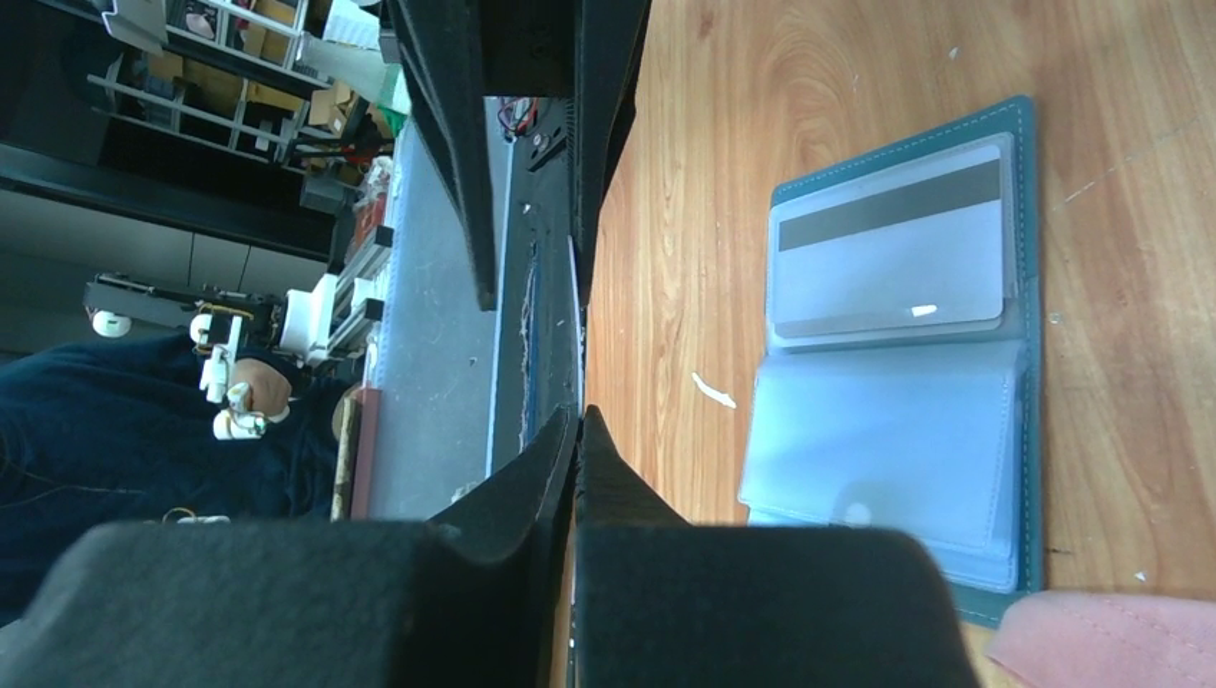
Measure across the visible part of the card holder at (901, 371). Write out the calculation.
Physical span ≈ 9.5 cm
Edge pixels: (764, 362), (1040, 360)
Apparent span = √((1040 - 764)² + (362 - 360)²) = 276 px
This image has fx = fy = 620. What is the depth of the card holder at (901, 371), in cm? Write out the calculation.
Distance from the camera = focal length × physical span / apparent span = 620 × 9.5 / 276 = 21.3 cm
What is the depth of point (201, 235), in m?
3.764
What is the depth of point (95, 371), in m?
0.781
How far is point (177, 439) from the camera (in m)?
0.813
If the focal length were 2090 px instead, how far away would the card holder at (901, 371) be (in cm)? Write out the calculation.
Distance from the camera = focal length × physical span / apparent span = 2090 × 9.5 / 276 = 71.9 cm
